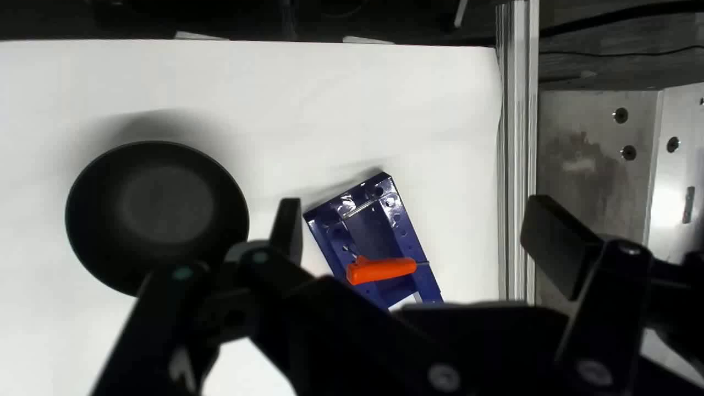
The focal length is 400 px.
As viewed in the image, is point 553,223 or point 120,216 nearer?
point 553,223

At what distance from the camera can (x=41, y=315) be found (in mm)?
465

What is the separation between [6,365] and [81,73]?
1.134 feet

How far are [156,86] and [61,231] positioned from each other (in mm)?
195

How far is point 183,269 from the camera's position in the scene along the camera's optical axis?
102mm

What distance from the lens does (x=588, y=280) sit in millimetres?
99

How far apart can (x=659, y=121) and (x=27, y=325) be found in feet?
3.395

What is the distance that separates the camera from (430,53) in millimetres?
528

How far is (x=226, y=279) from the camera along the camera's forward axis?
11.0 centimetres

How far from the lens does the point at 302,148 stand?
19.61 inches

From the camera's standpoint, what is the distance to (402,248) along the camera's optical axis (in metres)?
0.561

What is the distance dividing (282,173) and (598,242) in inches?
16.09

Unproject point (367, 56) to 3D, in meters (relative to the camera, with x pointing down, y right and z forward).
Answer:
(-0.179, 0.017, 0.504)

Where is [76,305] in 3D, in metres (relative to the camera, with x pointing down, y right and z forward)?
(0.124, -0.326, 0.474)

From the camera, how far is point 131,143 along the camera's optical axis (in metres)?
0.407

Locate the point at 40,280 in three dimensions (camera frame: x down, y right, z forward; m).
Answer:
(0.092, -0.356, 0.459)

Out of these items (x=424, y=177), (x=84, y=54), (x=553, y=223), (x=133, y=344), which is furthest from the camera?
(x=424, y=177)

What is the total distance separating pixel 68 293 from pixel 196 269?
476 millimetres

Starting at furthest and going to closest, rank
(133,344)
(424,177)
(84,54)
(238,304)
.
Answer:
(424,177)
(84,54)
(238,304)
(133,344)

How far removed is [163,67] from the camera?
44.1 cm

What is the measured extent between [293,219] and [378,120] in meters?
0.400

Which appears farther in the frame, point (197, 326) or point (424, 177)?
point (424, 177)
